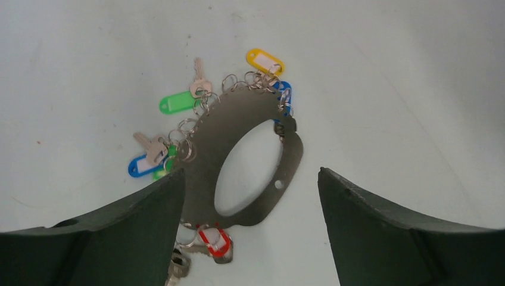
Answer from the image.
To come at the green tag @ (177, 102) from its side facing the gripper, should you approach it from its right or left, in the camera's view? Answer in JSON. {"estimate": "right"}
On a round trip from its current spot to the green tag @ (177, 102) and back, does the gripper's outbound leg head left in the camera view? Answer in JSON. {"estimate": "yes"}
